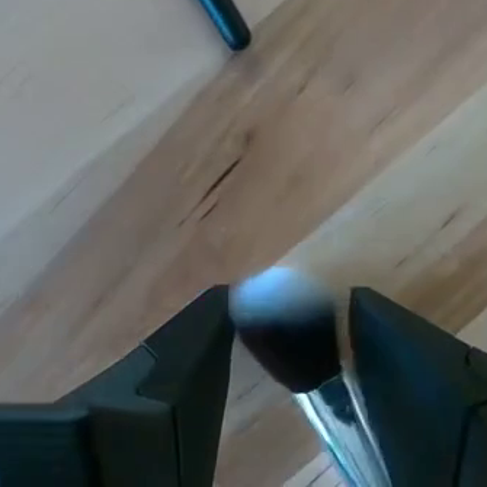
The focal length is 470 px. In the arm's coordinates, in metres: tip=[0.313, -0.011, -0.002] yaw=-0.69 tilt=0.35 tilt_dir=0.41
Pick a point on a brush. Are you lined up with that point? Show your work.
Brush: at (285, 326)
Where the gripper would land: (297, 311)
Gap right in the image ~ -0.004 m
Gap up in the image ~ -0.002 m
Image right, in the arm's axes = (cos(yaw), sin(yaw)) = (cos(-0.69), sin(-0.69)) = (0.771, -0.637)
Image up, in the arm's axes = (-sin(yaw), cos(yaw)) = (0.637, 0.771)
Move = gap right * image right + gap up * image up = -0.004 * (0.771, -0.637) + (-0.002) * (0.637, 0.771) = (-0.004, 0.001) m
New position = tip + move = (0.313, -0.011) + (-0.004, 0.001) = (0.309, -0.010) m
Distance to move = sqrt((-0.004)**2 + 0.001**2) = 0.004 m
Lined up (within 0.02 m)? 0.004 < 0.02, so yes
